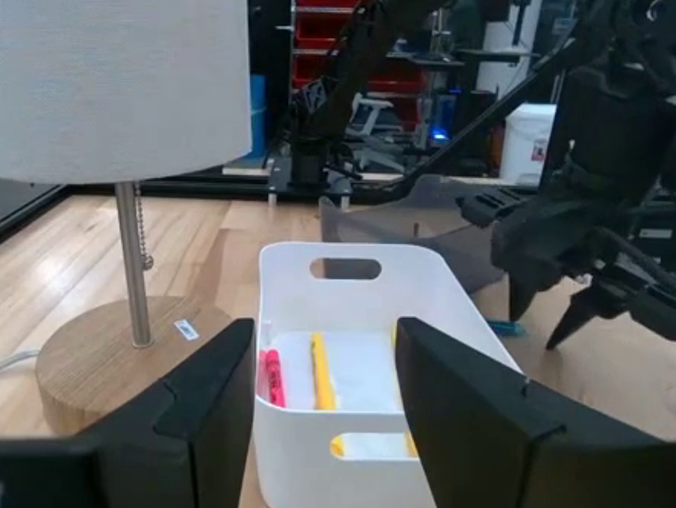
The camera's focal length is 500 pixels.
Estimate the real-world distance between the spot at pixel (310, 290) and the white tray at (463, 323). Give it in m. Leave out the unit. 0.133
What's the depth of the spot at pixel (310, 290) in this frame? Give it in m. Leave out the unit. 0.415
What is the direct line distance between the spot at pixel (66, 427) and the spot at pixel (502, 240)? Give it in m. Leave out the unit. 0.314
depth of the white tray at (463, 323)
Give it in m. Leave out the unit. 0.334
How much distance separates the camera from the spot at pixel (66, 427)? Give it in m. Leave out the unit. 0.283
I want to know how far the spot at pixel (502, 240) is from the camera. Give it in m. Leave out the unit. 0.367
Distance from the spot at pixel (302, 92) to the spot at pixel (563, 206)? Give it in m. Leave out the unit. 0.445
Depth reading at the spot at pixel (587, 413)? Give it in m. Leave out the unit. 0.069
